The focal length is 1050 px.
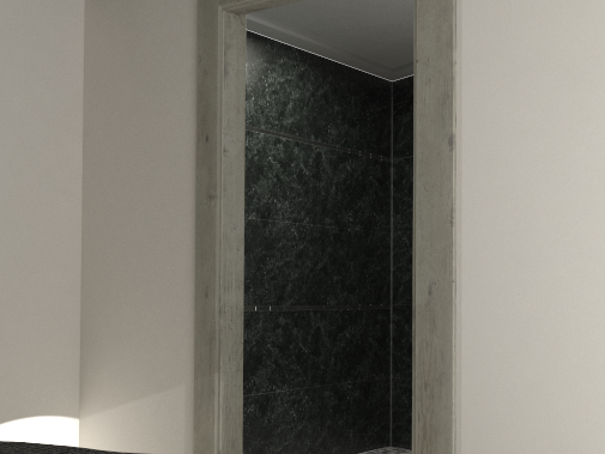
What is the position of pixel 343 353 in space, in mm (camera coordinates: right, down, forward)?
(290, 900, 7448)

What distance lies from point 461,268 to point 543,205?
395 mm

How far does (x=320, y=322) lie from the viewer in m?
7.24

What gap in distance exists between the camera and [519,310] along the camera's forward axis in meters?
3.67

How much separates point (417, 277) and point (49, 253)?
7.25ft

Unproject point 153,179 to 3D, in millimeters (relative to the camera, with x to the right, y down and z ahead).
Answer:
(-691, -225, 5172)

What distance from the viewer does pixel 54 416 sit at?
5.39 meters

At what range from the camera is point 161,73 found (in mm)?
5175

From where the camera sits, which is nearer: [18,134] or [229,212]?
[229,212]

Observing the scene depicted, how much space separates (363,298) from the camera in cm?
768

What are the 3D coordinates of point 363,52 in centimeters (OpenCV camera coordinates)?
(43, -121, 731)

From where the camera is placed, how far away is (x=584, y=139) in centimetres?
356

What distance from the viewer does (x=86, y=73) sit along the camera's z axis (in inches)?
221

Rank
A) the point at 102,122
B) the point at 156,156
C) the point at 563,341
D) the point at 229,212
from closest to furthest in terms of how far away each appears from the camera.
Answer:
the point at 563,341
the point at 229,212
the point at 156,156
the point at 102,122

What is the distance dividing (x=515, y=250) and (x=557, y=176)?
1.01 ft

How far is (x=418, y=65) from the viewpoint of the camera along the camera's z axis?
400 centimetres

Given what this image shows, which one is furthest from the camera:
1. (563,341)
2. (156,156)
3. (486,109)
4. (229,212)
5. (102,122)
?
(102,122)

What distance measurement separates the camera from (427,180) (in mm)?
3941

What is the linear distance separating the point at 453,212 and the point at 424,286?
31cm

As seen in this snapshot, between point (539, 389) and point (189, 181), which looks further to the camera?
point (189, 181)

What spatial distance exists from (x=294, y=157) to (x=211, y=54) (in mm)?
2222

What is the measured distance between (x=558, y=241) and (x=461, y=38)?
2.81 ft

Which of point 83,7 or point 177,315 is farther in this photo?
point 83,7
